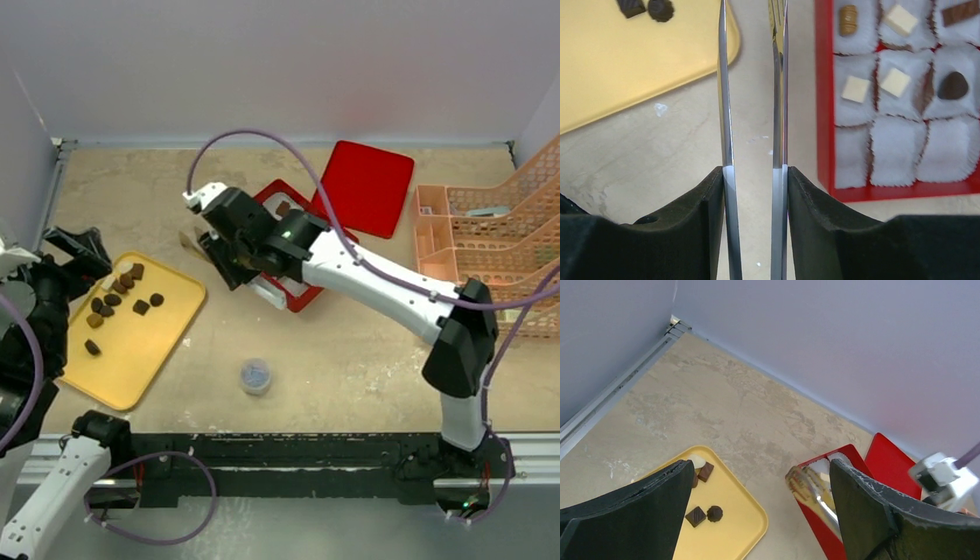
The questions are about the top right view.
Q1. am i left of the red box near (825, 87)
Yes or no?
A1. Yes

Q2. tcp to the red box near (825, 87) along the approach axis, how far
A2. 13.5 centimeters

